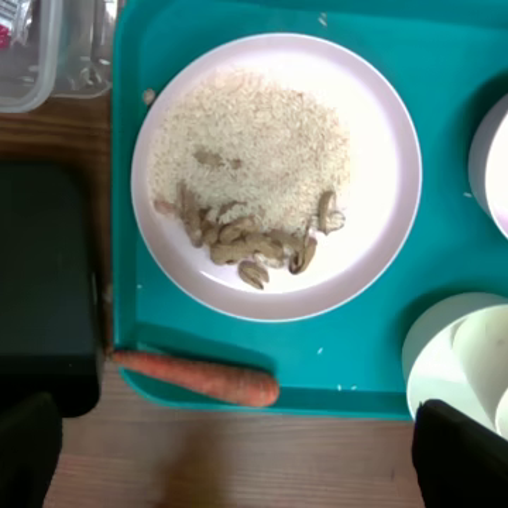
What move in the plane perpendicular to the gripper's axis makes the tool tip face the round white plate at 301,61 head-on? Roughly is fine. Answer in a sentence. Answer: I'd say 1 in to the right and 2 in up.
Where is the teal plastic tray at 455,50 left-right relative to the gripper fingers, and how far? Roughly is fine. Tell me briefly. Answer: Roughly 5 in to the right.
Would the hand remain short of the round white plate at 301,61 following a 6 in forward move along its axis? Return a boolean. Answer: true
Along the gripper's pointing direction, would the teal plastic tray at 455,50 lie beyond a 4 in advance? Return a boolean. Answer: true
